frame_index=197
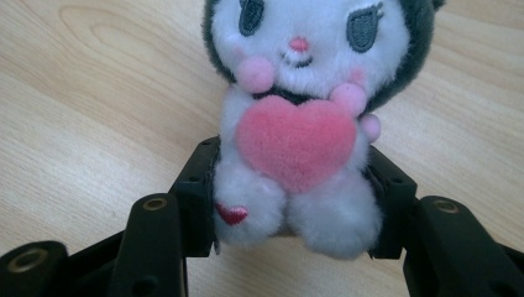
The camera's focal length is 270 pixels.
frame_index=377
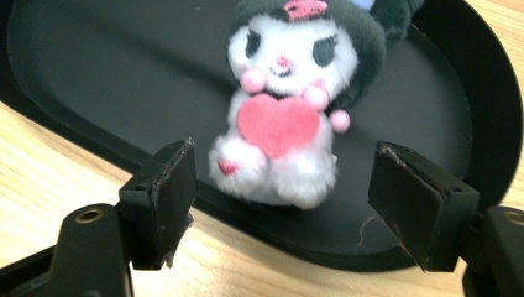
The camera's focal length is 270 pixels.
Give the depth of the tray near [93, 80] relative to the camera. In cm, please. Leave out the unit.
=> 16.1
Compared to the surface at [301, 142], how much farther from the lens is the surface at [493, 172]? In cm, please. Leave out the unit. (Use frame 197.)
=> 9.2
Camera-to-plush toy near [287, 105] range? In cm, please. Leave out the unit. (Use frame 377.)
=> 10.9
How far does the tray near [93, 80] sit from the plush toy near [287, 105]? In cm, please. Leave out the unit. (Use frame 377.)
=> 12.6
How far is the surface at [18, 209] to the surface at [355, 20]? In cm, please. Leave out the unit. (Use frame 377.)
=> 20.1
